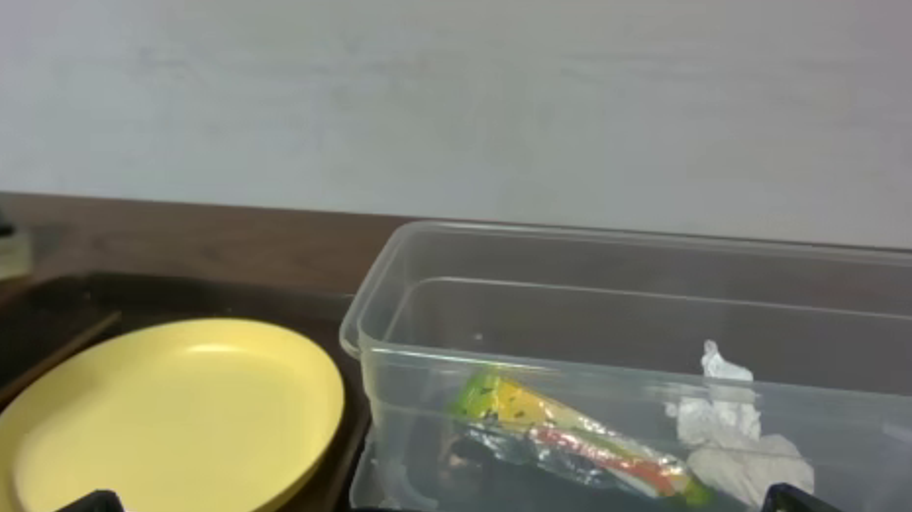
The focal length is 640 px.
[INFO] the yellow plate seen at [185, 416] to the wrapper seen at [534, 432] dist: 20.5 cm
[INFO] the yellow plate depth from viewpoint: 36.5 cm
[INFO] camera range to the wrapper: 28.2 cm
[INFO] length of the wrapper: 10.6 cm
